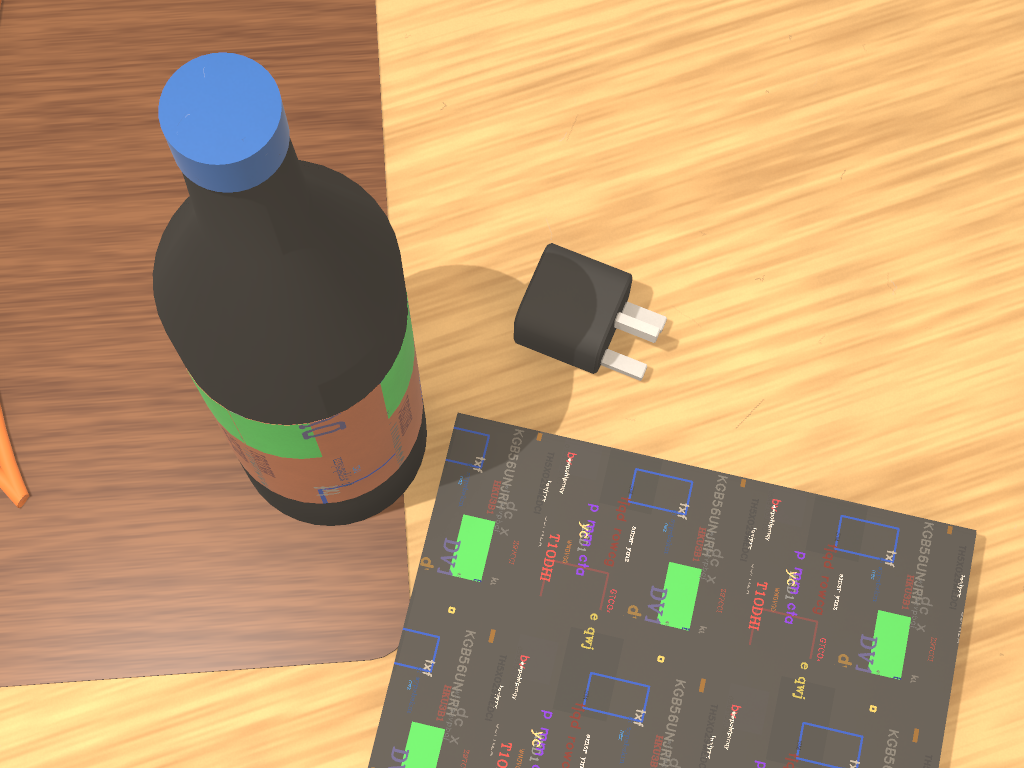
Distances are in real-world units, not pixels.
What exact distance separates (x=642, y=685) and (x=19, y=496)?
0.256 m

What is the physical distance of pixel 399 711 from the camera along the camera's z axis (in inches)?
26.54

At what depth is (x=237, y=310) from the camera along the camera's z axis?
0.506 m

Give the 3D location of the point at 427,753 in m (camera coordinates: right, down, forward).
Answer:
(-0.032, 0.139, 0.670)

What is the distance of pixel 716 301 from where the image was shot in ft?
2.430

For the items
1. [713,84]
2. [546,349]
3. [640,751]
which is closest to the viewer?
[640,751]

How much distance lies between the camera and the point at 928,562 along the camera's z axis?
2.269 ft

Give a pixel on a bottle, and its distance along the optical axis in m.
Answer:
(286, 302), 0.504 m

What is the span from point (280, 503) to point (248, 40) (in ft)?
0.698

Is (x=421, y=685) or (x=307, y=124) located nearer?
(x=421, y=685)

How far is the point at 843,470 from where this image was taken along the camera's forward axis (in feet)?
2.362

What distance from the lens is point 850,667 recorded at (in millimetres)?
680

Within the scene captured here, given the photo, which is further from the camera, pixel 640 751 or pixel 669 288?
pixel 669 288

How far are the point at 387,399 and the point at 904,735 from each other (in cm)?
24.2

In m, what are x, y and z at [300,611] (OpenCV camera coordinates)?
(-0.083, 0.089, 0.700)

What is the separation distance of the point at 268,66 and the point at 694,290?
0.208 meters

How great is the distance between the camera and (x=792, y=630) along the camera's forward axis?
68.4 centimetres

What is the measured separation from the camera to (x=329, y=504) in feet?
2.215
